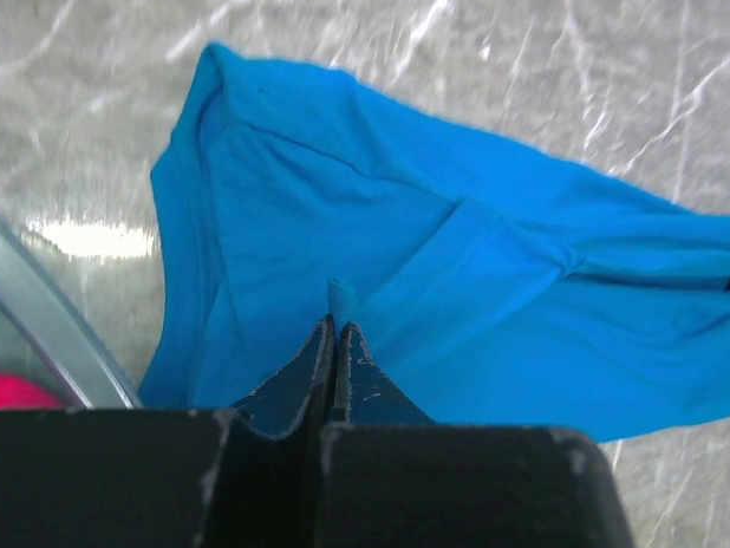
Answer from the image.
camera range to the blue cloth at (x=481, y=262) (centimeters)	27.0
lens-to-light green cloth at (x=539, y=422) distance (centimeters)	Not in view
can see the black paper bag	NO
